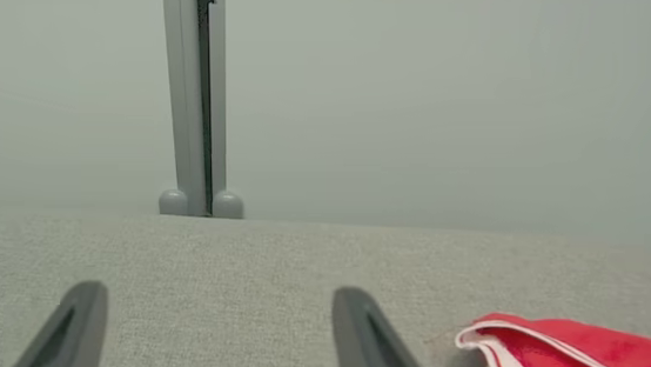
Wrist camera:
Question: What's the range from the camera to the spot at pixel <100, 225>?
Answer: Around 42.2 cm.

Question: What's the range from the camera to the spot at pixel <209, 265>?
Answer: Around 37.3 cm.

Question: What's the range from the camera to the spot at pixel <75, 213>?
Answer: Around 43.8 cm.

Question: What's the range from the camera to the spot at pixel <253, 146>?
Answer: Around 70.9 cm.

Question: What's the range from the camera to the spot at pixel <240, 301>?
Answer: Around 33.5 cm.

